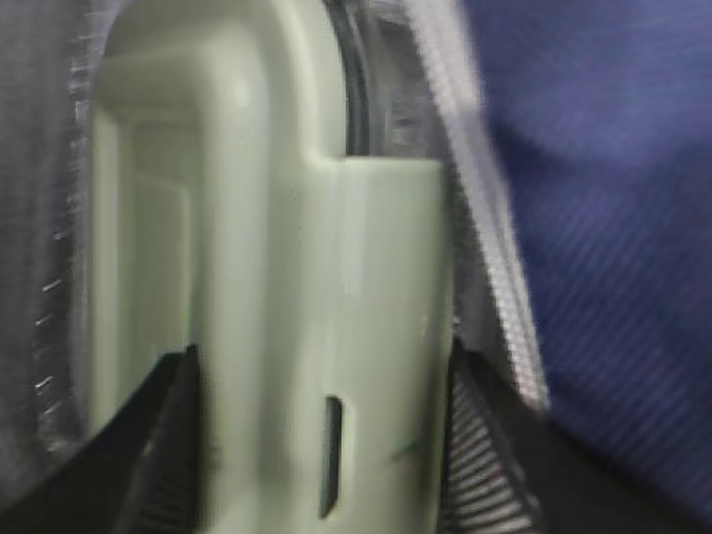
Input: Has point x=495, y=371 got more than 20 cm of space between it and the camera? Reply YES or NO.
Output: NO.
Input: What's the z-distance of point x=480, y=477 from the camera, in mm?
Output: The depth is 91 mm.
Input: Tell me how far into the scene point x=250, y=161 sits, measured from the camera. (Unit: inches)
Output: I'd say 3.6 in.
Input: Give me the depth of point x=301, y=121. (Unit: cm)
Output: Estimated at 8.5 cm.
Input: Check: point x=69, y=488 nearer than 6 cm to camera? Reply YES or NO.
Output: NO.
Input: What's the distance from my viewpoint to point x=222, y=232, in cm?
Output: 9.4 cm from the camera.
